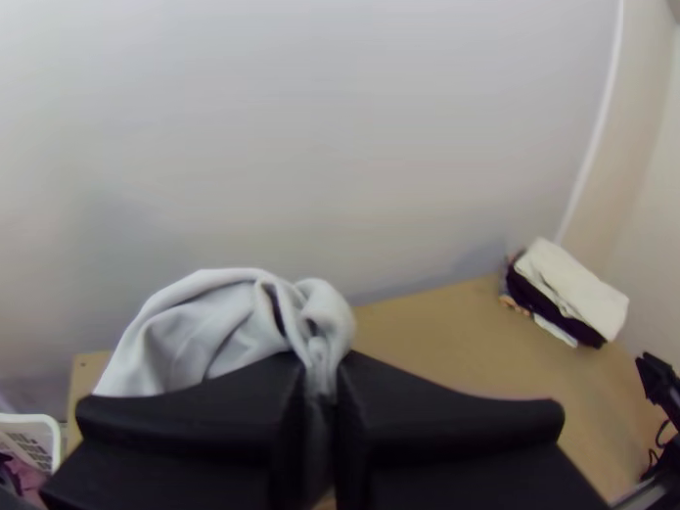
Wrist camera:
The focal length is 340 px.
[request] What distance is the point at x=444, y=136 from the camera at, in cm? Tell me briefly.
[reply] Maybe 63.3 centimeters.
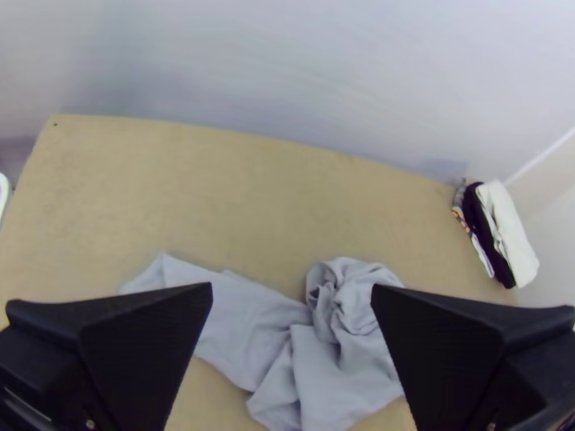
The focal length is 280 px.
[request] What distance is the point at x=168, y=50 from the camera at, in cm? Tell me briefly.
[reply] Maybe 37.5 centimeters.
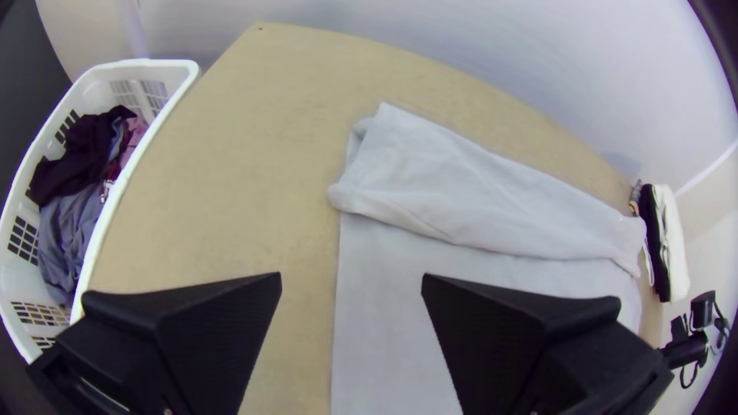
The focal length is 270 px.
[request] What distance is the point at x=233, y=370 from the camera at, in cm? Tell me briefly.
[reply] Maybe 6.7 centimeters.
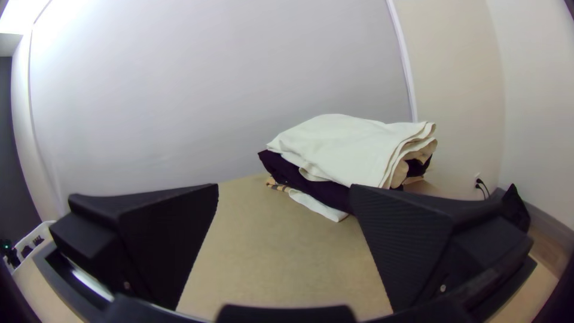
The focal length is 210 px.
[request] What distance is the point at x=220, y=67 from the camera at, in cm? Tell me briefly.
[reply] Maybe 58.0 centimeters.
